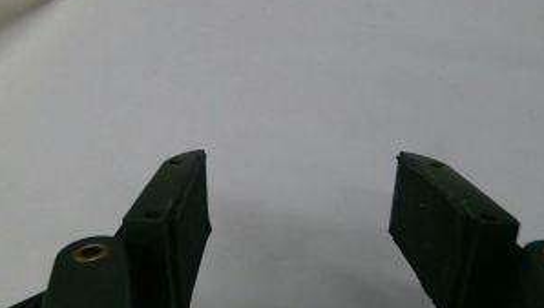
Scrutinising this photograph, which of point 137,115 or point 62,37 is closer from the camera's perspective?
point 137,115

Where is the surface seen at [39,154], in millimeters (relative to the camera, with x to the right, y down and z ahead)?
(-100, 0, 168)

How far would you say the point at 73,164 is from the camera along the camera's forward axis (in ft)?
0.533

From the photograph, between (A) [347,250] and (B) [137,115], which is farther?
(B) [137,115]

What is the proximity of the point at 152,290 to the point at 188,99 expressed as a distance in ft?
0.403

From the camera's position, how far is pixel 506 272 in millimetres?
69

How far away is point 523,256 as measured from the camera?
2.63 inches

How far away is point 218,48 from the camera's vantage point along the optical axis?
0.206 metres

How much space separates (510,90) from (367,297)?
0.369 feet

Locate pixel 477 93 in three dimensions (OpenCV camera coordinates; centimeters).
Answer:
(8.7, -2.5, 16.9)

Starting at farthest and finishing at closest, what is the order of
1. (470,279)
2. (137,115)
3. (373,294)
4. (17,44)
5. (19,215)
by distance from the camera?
1. (17,44)
2. (137,115)
3. (19,215)
4. (373,294)
5. (470,279)

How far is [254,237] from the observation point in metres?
0.134

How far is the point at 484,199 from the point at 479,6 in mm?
175

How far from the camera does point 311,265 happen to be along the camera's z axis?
0.126 m

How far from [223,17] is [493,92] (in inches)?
5.63

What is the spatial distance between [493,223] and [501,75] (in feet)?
0.435

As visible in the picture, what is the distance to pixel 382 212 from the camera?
0.136 metres

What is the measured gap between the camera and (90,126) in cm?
17.7

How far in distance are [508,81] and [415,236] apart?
12.2cm

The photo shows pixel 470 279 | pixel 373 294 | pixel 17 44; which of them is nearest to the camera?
pixel 470 279

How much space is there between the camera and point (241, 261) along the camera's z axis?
0.128 m

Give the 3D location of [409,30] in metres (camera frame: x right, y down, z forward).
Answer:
(0.069, -0.062, 0.203)

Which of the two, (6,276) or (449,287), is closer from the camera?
(449,287)
